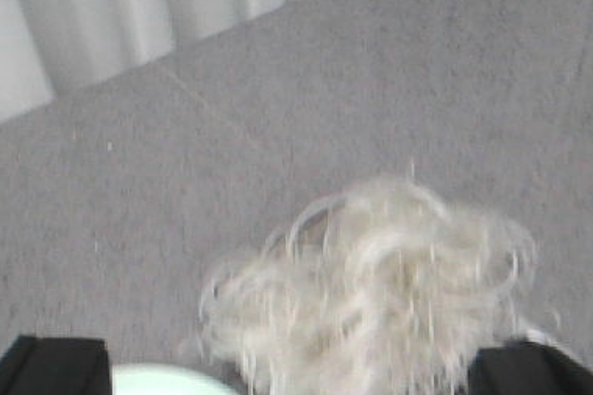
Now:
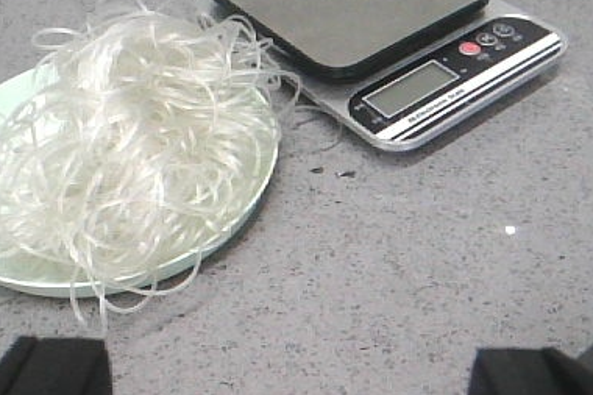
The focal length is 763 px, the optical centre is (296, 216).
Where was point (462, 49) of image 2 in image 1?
hidden
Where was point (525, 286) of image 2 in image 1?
out of view
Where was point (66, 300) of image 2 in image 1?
out of view
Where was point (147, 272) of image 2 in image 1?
out of view
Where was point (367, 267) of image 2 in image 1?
out of view
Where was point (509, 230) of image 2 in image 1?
out of view
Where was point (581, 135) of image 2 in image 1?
out of view
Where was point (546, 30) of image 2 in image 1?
hidden
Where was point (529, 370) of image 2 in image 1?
on the gripper
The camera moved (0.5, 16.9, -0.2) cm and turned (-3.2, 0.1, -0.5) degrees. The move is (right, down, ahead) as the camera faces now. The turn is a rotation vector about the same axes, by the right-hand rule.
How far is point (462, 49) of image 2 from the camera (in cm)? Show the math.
Match in image 1: hidden, so can't triangulate
Estimated depth: about 44.6 cm
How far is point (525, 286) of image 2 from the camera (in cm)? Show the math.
Match in image 1: out of view, so can't triangulate
Estimated depth: about 35.1 cm
